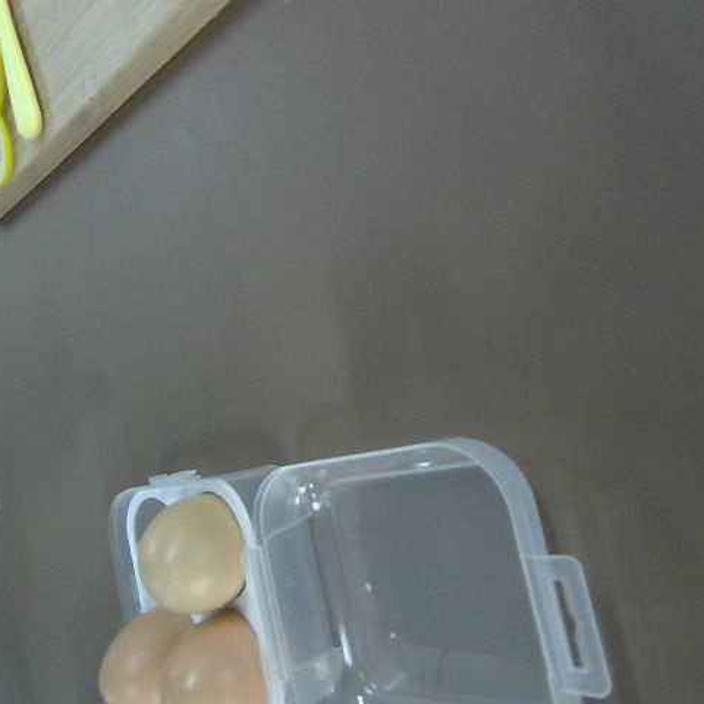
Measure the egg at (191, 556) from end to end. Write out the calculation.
Real size ≈ 4.2 cm
Endpoints: (175, 501), (208, 611)
Size in the image = √((208 - 175)² + (611 - 501)²) = 115 px
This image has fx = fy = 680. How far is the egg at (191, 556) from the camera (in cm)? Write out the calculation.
Depth = focal length × real size / size in the image = 680 × 4.2 / 115 = 24.8 cm
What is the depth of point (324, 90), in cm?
25.2
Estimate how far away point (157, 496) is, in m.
0.300
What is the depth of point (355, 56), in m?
0.240
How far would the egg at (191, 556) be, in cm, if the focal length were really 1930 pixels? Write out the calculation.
Depth = focal length × real size / size in the image = 1930 × 4.2 / 115 = 70.5 cm
